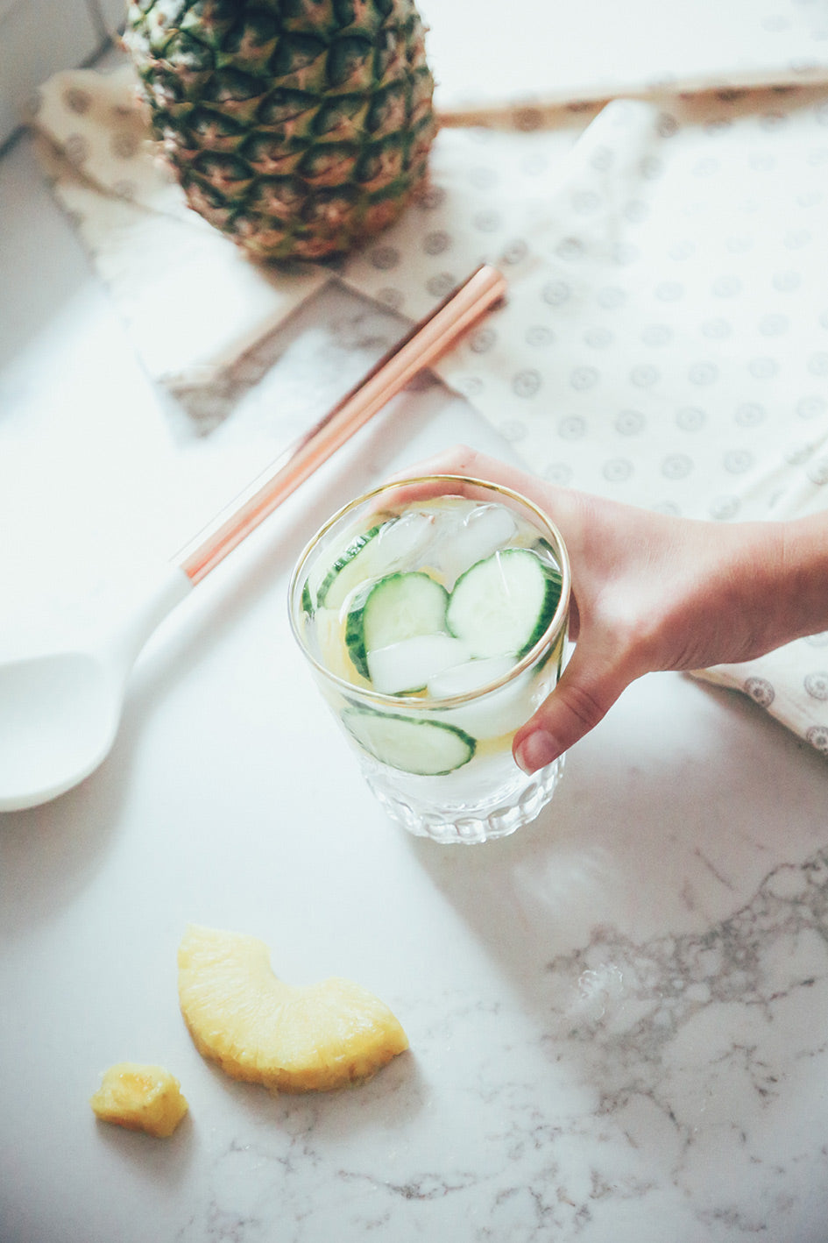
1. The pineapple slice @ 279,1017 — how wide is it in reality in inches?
roughly 1.3 inches
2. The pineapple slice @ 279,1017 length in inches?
I'd put the pineapple slice @ 279,1017 at 2.8 inches.
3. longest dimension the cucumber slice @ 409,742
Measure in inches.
I make the cucumber slice @ 409,742 about 1.5 inches.
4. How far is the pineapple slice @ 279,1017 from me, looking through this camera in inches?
About 15.1 inches from the camera.
